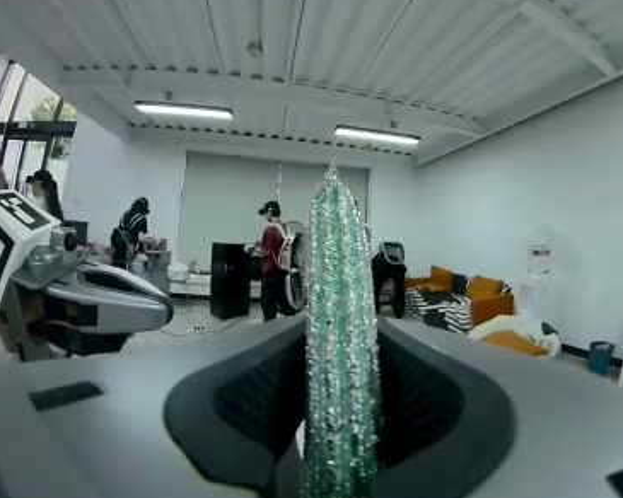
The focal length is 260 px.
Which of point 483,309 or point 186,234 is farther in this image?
point 186,234

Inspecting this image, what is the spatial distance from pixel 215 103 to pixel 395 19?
8.586 ft

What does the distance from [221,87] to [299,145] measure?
2.327 meters

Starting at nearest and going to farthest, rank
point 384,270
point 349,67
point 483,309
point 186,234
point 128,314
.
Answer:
point 128,314 < point 349,67 < point 483,309 < point 384,270 < point 186,234

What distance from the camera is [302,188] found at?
15.715 feet

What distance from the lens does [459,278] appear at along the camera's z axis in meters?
3.721

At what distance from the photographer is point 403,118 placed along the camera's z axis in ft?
8.931

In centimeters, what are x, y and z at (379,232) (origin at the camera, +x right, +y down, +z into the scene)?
(129.8, -28.8, 482.0)

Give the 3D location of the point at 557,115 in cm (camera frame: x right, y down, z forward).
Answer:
(274.7, -138.4, 184.0)

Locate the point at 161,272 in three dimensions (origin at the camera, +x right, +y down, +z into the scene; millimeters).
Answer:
(-2367, 427, 3947)

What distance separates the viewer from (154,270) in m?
3.855

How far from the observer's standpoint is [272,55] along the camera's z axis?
2019 millimetres

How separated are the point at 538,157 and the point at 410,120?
5.473ft

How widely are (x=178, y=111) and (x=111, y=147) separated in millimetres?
2519

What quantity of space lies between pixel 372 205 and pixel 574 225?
3390 millimetres

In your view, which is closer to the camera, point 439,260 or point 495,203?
point 495,203

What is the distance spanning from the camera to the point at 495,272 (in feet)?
9.915

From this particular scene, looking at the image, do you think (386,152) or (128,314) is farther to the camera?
(386,152)

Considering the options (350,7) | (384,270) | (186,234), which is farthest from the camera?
(186,234)

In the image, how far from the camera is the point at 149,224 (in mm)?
4463

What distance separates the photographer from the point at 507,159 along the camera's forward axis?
266.3 centimetres

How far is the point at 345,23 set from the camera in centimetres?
150.6

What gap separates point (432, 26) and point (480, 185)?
2.552m
